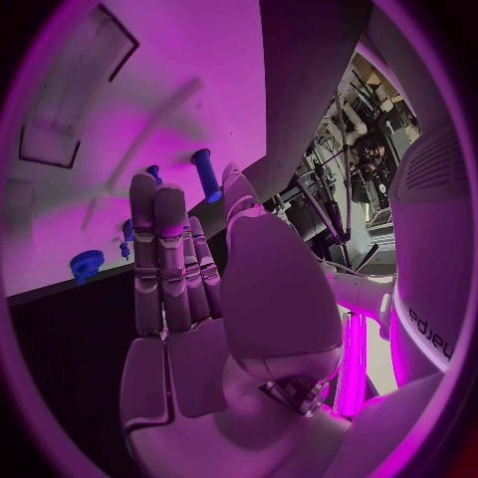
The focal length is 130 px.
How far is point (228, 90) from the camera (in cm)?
8.3
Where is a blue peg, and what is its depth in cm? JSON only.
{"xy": [207, 176], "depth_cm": 12.1}
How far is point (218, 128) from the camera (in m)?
0.115
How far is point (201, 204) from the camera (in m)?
0.268
